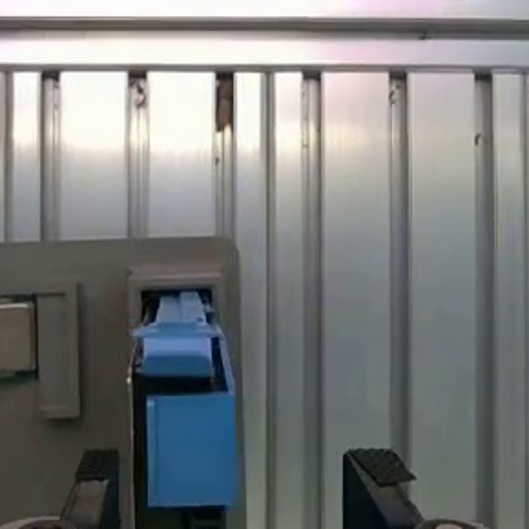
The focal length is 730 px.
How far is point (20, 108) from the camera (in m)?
0.331
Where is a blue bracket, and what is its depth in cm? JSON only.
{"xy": [185, 365], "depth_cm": 16.8}
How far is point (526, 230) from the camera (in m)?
0.336
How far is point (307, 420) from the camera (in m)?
0.332
